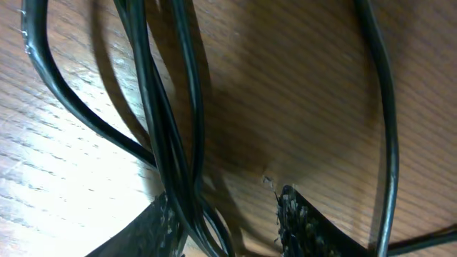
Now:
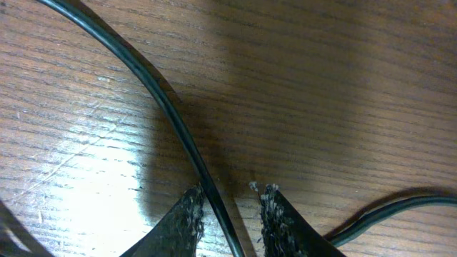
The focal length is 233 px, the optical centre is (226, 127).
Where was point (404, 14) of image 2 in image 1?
out of view
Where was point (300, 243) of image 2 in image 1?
on the gripper
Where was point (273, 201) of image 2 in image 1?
on the gripper
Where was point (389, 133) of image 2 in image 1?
out of view
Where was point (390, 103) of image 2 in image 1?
out of view
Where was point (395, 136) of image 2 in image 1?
out of view
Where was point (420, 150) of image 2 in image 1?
out of view
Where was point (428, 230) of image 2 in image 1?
out of view
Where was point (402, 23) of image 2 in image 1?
out of view
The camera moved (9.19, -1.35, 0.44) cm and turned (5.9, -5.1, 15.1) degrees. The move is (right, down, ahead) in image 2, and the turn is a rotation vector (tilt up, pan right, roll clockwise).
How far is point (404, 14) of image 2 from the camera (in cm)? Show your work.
Same point in image 1: out of view, so can't triangulate
Depth by eye: about 9.6 cm
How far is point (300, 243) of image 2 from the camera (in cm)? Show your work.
Same point in image 1: it moves with the camera, so can't triangulate
Depth by eye: about 6.1 cm
